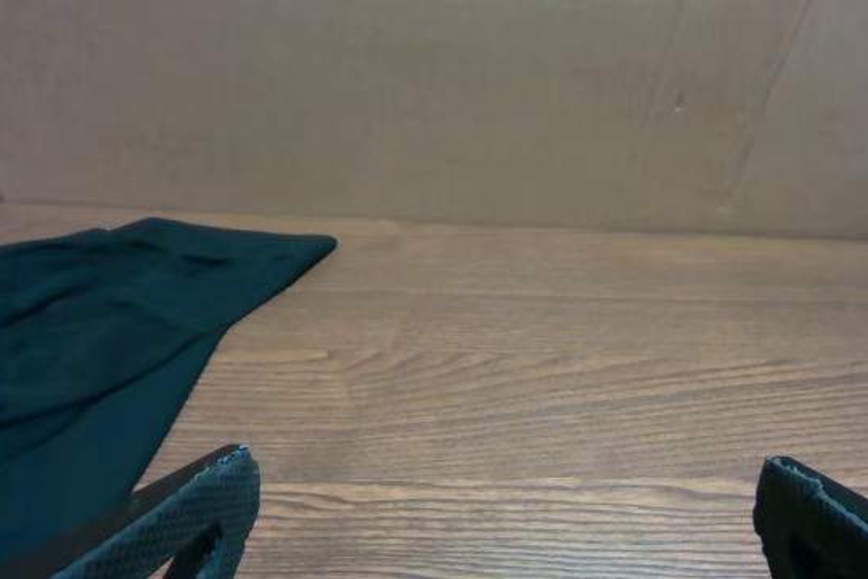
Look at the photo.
Prompt: How much left-right adjustment before the fingers are lined up with the dark fabric near (x=121, y=299)?
Response: Estimate: 30.0 centimetres to the left.

Prompt: After going 40 centimetres forward, am I still short of the dark fabric near (x=121, y=299)? Answer yes or no.
Response: no

